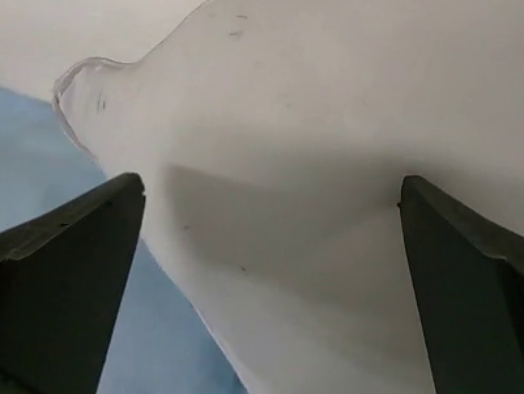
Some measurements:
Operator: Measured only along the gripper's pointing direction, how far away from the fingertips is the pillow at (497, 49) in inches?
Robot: Approx. 1.1 inches.
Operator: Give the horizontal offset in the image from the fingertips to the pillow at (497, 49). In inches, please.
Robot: Right 2.5 inches.
